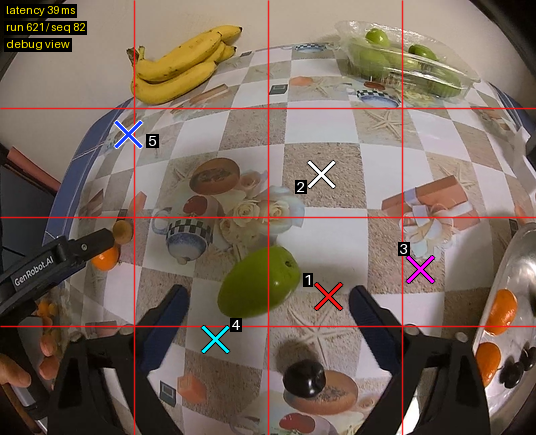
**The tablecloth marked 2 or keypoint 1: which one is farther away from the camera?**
the tablecloth marked 2

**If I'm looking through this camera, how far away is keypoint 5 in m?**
roughly 0.272 m

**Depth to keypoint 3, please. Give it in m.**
roughly 0.117 m

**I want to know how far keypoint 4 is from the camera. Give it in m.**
roughly 0.139 m

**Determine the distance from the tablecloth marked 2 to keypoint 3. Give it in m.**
roughly 0.107 m

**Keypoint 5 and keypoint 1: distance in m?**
roughly 0.384 m

